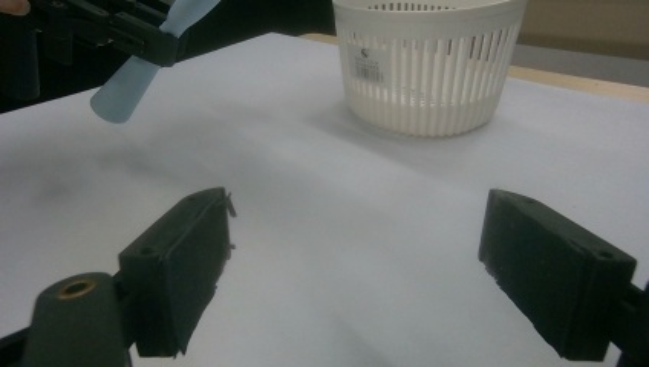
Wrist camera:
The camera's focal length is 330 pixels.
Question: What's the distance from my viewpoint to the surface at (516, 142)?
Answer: ~10.6 in.

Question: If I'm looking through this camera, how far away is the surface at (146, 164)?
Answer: ~11.5 in.

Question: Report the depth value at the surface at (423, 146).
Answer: ~10.9 in.

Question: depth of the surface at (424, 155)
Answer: ~10.5 in.

